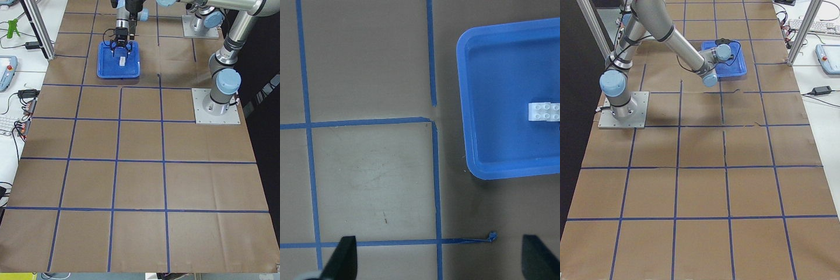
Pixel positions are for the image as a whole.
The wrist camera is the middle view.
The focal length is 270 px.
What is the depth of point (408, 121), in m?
0.514
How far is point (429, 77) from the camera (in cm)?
50.6
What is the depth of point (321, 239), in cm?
54.3
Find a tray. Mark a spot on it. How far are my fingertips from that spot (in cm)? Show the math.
Where the fingertips would meet: at (440, 237), depth ≈ 16.0 cm
Tray: at (523, 173), depth ≈ 48.4 cm
Forward = object depth − fingertip depth = 48.4 − 16.0 = 32.4 cm
Right of the fingertips ≈ 17.2 cm
Down from the fingertips ≈ 0.2 cm
Distance = √(forward² + right² + down²) = √(32.4² + 17.2² + 0.2²) = 36.7 cm
